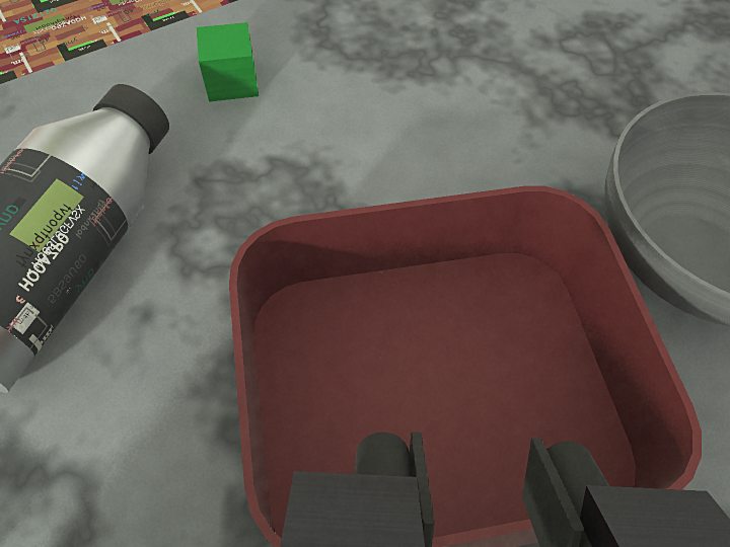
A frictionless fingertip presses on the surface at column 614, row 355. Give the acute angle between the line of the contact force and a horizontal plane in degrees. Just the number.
0
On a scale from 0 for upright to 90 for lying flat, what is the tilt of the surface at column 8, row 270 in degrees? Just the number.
49
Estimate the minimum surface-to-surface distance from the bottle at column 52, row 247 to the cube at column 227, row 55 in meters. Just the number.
0.040
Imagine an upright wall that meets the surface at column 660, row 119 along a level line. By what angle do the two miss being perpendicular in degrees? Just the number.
81
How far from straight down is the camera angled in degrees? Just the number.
31
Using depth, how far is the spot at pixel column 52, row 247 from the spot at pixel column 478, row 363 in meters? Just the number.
0.167
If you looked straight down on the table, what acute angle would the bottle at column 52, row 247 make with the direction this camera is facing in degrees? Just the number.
19
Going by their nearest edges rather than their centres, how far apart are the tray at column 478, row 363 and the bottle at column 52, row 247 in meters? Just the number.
0.060
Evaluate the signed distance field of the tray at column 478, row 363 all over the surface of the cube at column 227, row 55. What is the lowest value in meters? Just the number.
0.116
